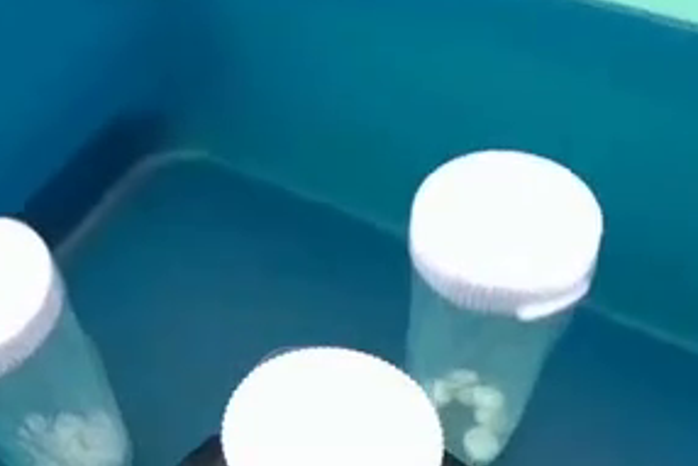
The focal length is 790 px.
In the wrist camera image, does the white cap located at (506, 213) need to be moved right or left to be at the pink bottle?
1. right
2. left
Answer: 2.
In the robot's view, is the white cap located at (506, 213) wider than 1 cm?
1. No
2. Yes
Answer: 2.
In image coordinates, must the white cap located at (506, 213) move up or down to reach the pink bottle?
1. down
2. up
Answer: 1.
